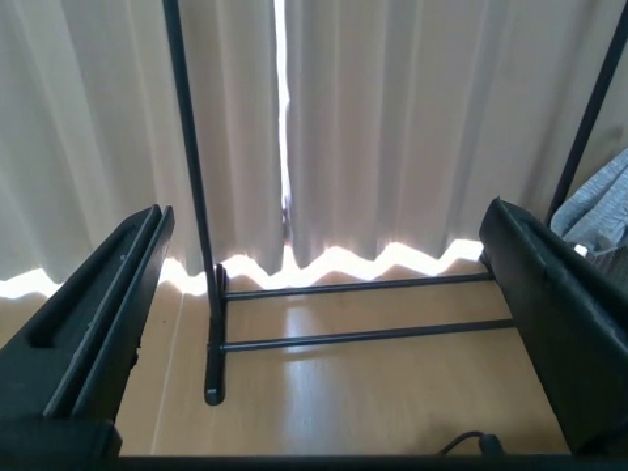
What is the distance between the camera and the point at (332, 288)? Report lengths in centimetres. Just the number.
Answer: 112.5
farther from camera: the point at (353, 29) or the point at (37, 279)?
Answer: point at (37, 279)
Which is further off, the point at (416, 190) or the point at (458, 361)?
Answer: point at (416, 190)
